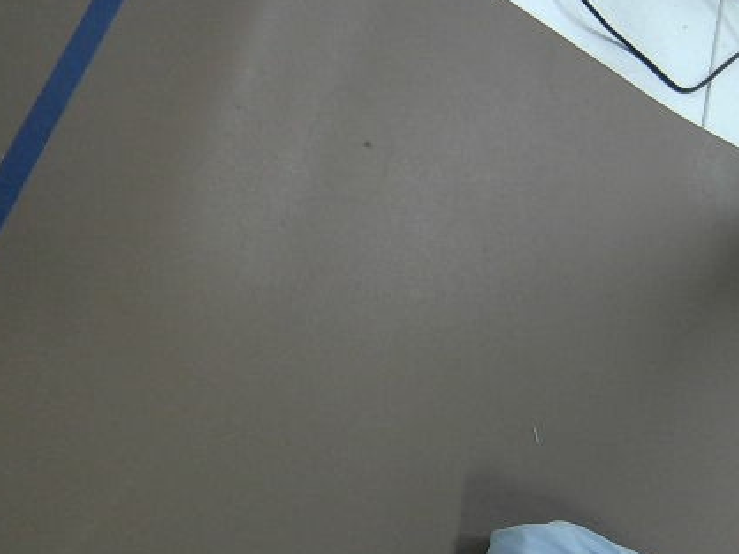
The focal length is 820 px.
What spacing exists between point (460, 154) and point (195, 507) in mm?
195

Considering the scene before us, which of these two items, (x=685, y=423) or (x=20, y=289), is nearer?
(x=20, y=289)

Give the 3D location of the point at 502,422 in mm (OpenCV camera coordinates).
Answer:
(57, 62, 355)

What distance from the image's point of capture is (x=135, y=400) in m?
0.28

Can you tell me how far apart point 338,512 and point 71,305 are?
124mm

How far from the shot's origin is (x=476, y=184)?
37.9cm

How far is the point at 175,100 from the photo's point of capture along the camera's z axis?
1.036ft

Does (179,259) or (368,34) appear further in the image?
(368,34)

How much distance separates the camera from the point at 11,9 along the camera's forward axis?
292 millimetres

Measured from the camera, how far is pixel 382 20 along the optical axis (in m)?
0.38

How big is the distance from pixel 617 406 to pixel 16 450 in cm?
26.2

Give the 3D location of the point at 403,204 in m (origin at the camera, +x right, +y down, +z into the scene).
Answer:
(0.015, -0.031, 0.357)

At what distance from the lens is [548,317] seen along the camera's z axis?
0.38m

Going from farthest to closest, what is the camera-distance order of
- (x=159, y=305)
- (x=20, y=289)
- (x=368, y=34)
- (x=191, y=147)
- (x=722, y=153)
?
(x=722, y=153) → (x=368, y=34) → (x=191, y=147) → (x=159, y=305) → (x=20, y=289)

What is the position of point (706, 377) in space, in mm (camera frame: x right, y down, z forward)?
(167, 50, 421)

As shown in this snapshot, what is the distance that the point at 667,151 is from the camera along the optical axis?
0.45 metres

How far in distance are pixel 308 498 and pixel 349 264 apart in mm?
94

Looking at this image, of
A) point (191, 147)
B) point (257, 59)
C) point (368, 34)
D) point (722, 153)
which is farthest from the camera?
point (722, 153)

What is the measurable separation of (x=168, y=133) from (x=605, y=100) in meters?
0.24

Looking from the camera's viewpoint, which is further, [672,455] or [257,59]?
[672,455]

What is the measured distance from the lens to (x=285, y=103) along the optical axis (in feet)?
1.11

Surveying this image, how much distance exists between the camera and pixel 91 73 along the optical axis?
0.30 meters

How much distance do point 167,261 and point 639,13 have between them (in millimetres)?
478
